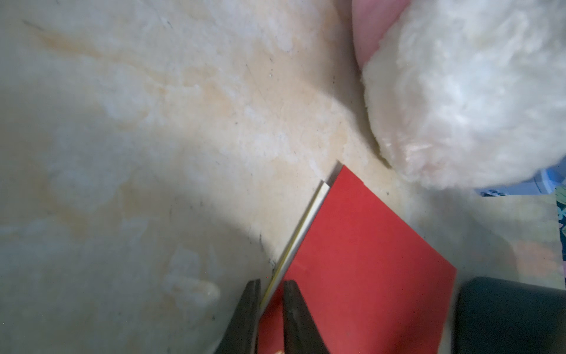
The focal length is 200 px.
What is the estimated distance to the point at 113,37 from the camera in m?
0.078

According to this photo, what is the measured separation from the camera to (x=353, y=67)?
0.466 feet

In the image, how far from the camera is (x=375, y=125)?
12.4 centimetres

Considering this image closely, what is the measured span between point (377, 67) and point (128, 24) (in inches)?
4.75

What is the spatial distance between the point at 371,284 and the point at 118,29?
17.9 cm

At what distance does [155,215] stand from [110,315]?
3.4cm

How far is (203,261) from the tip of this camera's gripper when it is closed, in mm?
36

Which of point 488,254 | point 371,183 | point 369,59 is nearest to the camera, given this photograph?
point 369,59

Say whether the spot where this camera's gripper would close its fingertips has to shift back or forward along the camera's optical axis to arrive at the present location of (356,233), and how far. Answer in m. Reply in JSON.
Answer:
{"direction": "forward", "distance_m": 0.030}

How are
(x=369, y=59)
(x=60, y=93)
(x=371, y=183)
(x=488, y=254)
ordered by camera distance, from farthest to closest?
(x=488, y=254) > (x=371, y=183) > (x=369, y=59) > (x=60, y=93)

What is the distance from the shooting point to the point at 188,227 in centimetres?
8.4

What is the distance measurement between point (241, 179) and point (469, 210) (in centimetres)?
25.9

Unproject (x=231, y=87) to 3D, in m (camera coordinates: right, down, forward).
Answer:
(-0.021, -0.042, 0.099)

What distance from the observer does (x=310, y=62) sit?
4.88 inches

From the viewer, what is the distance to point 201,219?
0.283ft

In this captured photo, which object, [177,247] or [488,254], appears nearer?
[177,247]

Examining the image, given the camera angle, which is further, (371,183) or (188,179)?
(371,183)

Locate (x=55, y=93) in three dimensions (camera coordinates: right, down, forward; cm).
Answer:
(-7.6, -2.8, 6.8)

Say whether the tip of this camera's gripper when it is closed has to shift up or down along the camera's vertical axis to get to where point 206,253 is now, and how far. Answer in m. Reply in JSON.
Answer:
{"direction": "up", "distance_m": 0.020}

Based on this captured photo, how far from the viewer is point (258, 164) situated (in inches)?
3.98

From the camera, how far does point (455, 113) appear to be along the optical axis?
3.07 inches

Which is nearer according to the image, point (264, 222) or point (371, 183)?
point (264, 222)

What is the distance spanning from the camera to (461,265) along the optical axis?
0.637 ft

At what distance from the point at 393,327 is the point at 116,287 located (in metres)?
0.158

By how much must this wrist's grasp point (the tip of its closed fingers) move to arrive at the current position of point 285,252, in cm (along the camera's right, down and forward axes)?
(0.6, -1.4, 0.8)

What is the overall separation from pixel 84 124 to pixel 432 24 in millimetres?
131

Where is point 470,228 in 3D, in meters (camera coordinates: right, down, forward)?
(0.211, 0.051, 0.211)
